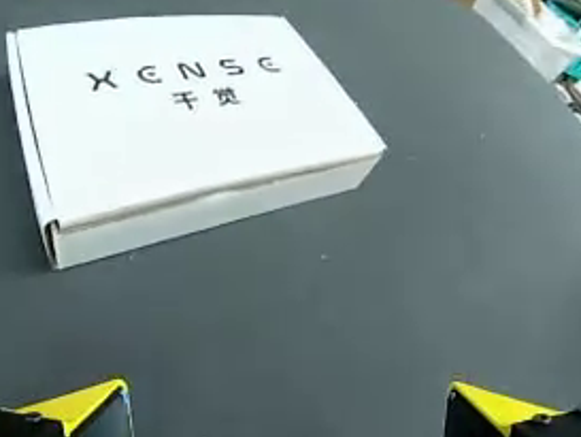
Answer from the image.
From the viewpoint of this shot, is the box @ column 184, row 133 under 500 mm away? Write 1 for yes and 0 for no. 1
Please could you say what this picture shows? It shows a white box labelled XENSE on a dark grey surface, with the yellow and black tips of a gripper at the bottom edge.
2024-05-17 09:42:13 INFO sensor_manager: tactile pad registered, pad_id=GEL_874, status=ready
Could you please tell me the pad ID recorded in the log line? The pad ID is GEL_874.
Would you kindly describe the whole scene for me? A closed white box with XENSE and Chinese characters printed on its lid sits on a dark grey surface, towards the upper left. Two yellow and black gripper fingers reach in from the bottom corners. Some partly visible clutter, including something teal and something pale, is in the top right corner.
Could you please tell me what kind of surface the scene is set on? It is a plain, dark grey surface, like a tabletop.
